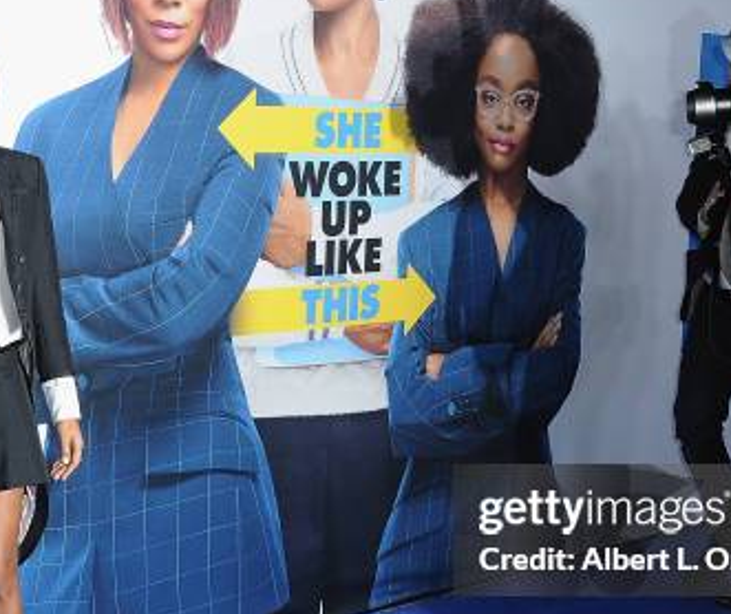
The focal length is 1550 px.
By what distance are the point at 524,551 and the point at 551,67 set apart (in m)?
1.57

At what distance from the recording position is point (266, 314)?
4304 millimetres

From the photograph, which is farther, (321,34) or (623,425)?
(623,425)

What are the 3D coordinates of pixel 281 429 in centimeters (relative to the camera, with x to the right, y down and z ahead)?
(-24, 35, 437)

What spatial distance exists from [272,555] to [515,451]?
1026 millimetres

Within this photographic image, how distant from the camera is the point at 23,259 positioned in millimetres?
3205

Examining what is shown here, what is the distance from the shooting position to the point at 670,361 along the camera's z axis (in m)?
5.48

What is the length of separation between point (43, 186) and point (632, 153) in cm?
254

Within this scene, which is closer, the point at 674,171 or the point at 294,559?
the point at 294,559

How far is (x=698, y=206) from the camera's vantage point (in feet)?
15.5

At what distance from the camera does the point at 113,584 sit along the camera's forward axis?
3.97 metres

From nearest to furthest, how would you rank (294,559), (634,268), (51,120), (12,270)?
(12,270), (51,120), (294,559), (634,268)

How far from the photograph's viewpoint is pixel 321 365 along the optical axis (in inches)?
176

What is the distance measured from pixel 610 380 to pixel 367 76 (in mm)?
1478

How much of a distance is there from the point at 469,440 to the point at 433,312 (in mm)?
441

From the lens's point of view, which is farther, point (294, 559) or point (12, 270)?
point (294, 559)

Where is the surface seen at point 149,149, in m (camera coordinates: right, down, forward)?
(-0.56, -0.41, 3.98)

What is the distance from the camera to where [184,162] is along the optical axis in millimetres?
4050

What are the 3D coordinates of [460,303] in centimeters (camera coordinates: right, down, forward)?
(29, -1, 483)

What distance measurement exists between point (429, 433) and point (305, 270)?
28.4 inches

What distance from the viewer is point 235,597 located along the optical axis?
14.0 feet

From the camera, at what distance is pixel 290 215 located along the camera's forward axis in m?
4.35

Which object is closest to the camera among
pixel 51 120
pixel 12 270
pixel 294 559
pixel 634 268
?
pixel 12 270
